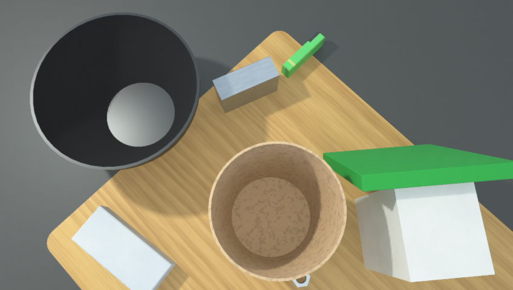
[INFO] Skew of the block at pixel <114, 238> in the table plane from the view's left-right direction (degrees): 37 deg
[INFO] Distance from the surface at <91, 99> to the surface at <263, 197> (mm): 206 millimeters
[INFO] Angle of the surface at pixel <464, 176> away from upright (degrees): 70 deg
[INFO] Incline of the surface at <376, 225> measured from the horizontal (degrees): 90 deg
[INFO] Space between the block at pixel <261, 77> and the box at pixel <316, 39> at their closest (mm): 14 millimeters
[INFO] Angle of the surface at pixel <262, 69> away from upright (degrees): 90 deg
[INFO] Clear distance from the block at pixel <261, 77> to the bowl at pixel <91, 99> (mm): 18 millimeters
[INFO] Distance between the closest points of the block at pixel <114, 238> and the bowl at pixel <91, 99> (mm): 44 millimeters
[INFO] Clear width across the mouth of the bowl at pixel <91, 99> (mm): 144 millimeters
